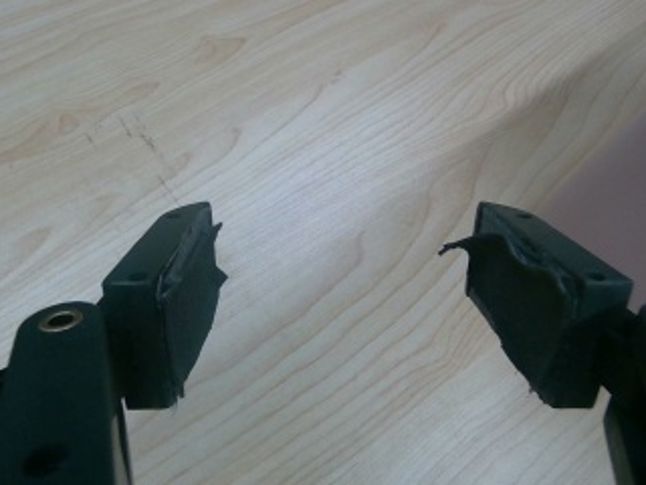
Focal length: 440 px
depth of the surface at (49, 273)
Roughly is fine. Reply in plain English. 21 centimetres.
quick q: the surface at (321, 217) under 20 centimetres from the cam? no
How far are the surface at (321, 217) and the surface at (55, 114) from each other? Roughly is fine. Reply in plain English. Straight line: 17 centimetres.
camera to the surface at (79, 386) distance pls
Roughly is fine. Reply in plain English. Looks like 6 centimetres.
